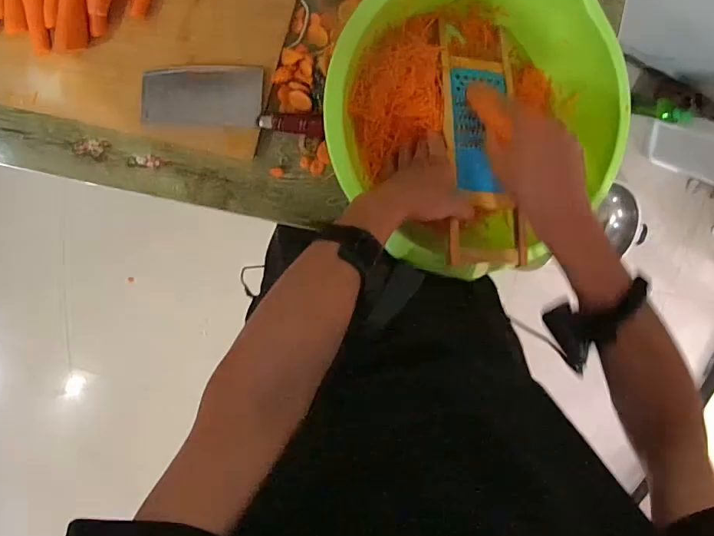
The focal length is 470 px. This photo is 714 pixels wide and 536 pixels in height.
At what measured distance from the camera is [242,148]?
64.7cm

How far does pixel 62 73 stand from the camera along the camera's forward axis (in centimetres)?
57.0

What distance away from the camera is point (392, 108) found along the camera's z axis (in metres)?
0.57

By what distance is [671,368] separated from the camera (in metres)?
0.34

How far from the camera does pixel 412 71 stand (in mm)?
558

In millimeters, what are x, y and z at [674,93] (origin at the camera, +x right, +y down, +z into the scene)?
(1140, -594, 1316)

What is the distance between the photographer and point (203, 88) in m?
0.60

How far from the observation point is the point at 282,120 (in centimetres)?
62.8

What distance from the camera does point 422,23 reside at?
582mm

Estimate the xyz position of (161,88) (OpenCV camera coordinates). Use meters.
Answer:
(-0.281, -0.251, 0.596)

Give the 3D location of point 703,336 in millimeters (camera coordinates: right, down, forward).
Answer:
(1848, 419, 2016)

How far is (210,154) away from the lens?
2.140ft
